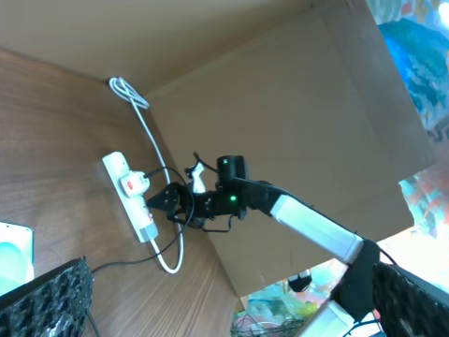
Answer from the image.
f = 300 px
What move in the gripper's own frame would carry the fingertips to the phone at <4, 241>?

left: 0.278 m; down: 0.162 m; forward: 0.210 m

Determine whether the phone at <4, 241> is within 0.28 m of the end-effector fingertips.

no

